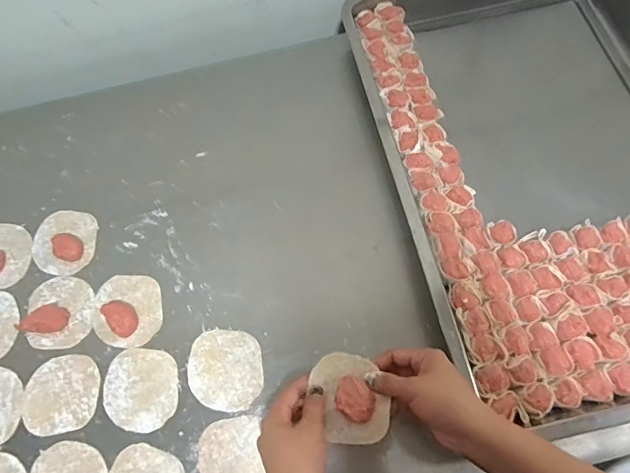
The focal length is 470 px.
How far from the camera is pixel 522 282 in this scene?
1.614ft

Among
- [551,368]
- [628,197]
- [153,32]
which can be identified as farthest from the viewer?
[153,32]

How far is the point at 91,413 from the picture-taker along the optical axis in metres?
0.50

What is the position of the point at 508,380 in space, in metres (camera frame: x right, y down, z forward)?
(0.188, 0.140, 0.454)

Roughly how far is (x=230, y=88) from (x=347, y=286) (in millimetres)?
351

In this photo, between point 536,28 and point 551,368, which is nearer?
point 551,368

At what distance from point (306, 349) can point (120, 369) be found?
207 mm

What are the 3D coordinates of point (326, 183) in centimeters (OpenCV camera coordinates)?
(1.5, -6.8, 59.5)

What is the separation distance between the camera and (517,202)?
570 millimetres

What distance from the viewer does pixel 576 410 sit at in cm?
45.2

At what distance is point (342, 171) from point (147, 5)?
351mm

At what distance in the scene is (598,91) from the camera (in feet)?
2.10

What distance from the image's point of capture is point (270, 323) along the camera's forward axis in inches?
20.66

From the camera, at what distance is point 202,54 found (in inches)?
27.36

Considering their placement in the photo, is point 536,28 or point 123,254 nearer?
point 123,254

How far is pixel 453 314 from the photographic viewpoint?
1.574 ft

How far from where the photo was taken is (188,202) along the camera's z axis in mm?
593

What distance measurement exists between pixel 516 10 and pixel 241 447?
74.1 centimetres

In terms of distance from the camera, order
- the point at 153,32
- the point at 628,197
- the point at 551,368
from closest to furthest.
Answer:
the point at 551,368
the point at 628,197
the point at 153,32

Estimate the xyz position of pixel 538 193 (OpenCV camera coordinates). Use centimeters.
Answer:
(27.7, -5.3, 57.6)

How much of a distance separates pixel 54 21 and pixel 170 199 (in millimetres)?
284

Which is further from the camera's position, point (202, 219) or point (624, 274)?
point (202, 219)

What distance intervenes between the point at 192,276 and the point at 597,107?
0.58 meters
